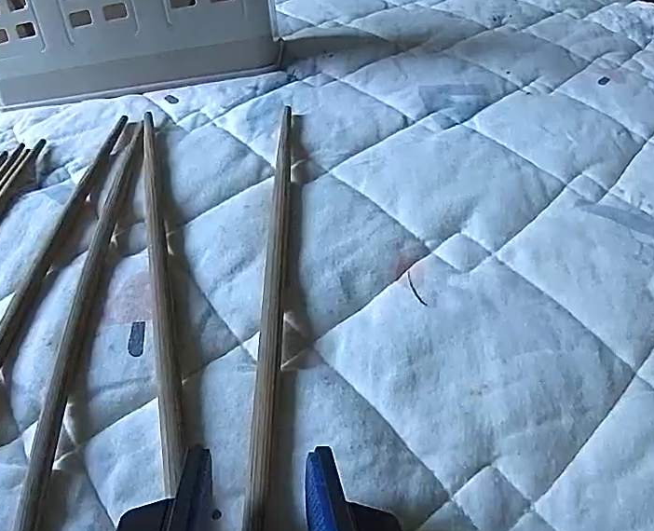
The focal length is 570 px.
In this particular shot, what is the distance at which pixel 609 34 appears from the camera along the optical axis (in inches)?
14.54

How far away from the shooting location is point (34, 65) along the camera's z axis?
31.0 cm

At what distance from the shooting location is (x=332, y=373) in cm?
16.4

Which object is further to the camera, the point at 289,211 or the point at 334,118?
the point at 334,118

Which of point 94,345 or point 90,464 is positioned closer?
point 90,464

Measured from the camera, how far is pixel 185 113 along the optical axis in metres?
0.29

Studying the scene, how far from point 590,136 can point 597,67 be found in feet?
0.32

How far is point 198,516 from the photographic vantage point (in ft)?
0.29

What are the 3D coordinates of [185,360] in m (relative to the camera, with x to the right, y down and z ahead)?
(-0.043, 0.029, 0.170)

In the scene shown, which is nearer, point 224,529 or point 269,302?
point 224,529

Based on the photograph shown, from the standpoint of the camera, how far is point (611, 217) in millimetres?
212

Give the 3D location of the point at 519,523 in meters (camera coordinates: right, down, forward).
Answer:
(0.049, 0.062, 0.126)

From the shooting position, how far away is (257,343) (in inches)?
6.85

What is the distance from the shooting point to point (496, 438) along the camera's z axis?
5.70 inches

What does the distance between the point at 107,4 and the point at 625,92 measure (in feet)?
0.99

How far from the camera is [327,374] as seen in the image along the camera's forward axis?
0.16 metres

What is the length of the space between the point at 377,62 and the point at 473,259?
177 millimetres

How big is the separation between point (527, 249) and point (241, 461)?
0.408ft

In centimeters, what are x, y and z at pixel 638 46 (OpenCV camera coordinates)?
(23.1, -16.3, 35.4)

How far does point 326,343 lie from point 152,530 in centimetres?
9.8

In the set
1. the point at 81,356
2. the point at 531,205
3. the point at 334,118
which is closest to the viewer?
the point at 81,356

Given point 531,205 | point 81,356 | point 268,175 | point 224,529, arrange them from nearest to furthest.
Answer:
point 224,529, point 81,356, point 531,205, point 268,175

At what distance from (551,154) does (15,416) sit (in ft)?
0.79
